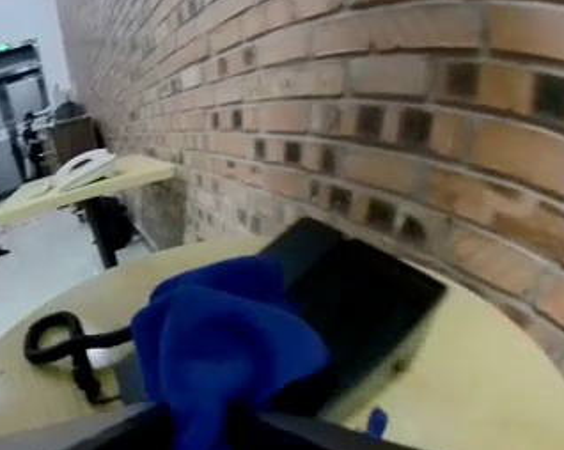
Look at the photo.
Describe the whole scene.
A bunched blue cloth is held over a dark device with a coiled black cord on a rounded, pale wooden table. A brick wall runs along the right side. Behind, there is another pale table with a white object that looks like a telephone, and a doorway in the far background.
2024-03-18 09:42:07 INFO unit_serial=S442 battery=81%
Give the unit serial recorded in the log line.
S442
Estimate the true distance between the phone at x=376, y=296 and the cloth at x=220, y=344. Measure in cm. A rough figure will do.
~10 cm.
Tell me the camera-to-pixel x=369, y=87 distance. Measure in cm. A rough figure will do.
~37 cm.
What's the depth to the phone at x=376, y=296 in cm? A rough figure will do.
~15 cm.
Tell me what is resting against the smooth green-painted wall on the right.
The wall on the right isn't smooth and green; it is made of orange-brown and tan bricks.
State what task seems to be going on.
The gripper seems to be wiping the dark desk device, which looks like a phone, with a cloth.
